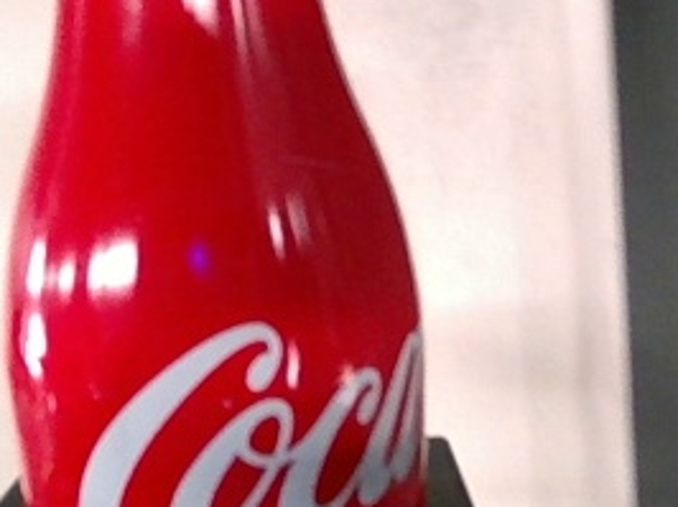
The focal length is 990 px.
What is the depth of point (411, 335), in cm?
10.9
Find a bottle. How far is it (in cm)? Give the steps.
Location: (215, 324)
Edge pixels: (23, 184), (383, 174)
Size in pixels = √((383 - 23)² + (184 - 174)²) = 360 px
Real size ≈ 3.8 cm
Depth = focal length × real size / size in pixels = 990 × 3.8 / 360 = 10.4 cm
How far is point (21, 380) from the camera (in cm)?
10.5
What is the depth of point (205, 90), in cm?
9.6
